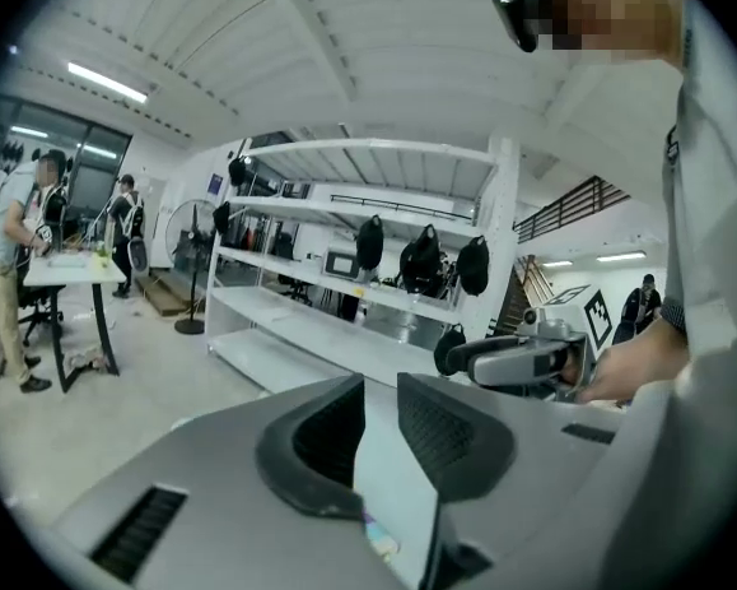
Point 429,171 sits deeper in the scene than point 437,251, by 27.6 centimetres.
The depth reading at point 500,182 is 71.3 centimetres.
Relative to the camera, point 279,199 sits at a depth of 111.5 centimetres.
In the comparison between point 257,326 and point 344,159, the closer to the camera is point 344,159.
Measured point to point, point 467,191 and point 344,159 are 92.9 centimetres apart.
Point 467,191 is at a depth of 117.4 centimetres.
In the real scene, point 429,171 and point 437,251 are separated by 68.3 centimetres, point to point.
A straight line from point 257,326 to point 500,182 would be 250.4 centimetres long.
